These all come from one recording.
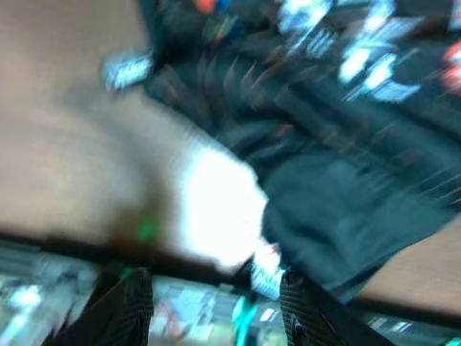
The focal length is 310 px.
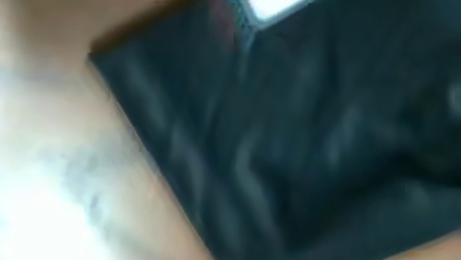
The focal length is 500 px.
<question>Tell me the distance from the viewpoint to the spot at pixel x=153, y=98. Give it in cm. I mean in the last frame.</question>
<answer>It's 19.2 centimetres away.</answer>
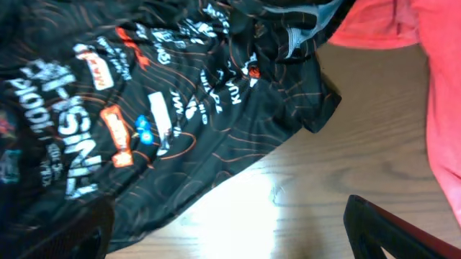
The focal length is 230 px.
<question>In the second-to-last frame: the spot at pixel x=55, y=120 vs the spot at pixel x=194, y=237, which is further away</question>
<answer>The spot at pixel x=194, y=237 is more distant.</answer>
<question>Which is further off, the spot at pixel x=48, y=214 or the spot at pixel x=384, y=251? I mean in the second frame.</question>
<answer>I think the spot at pixel x=384, y=251.</answer>
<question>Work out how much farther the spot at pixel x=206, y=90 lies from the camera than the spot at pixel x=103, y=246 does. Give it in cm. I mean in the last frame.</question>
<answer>23.5 centimetres farther.</answer>
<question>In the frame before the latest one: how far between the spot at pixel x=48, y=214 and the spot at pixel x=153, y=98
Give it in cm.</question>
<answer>My estimate is 6.5 centimetres.</answer>
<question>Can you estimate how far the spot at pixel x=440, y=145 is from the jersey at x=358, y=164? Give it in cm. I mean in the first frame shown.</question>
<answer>Roughly 6.2 centimetres in a straight line.</answer>
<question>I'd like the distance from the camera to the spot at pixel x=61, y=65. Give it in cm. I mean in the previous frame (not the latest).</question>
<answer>Looks like 18.0 centimetres.</answer>
